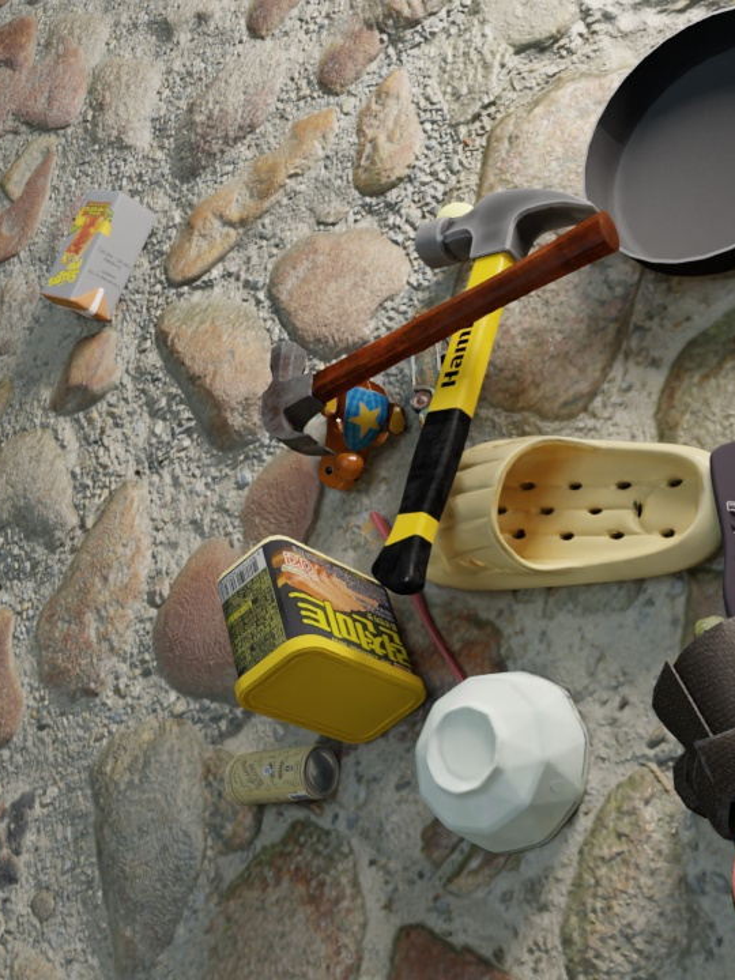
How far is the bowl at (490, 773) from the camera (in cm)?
79.1
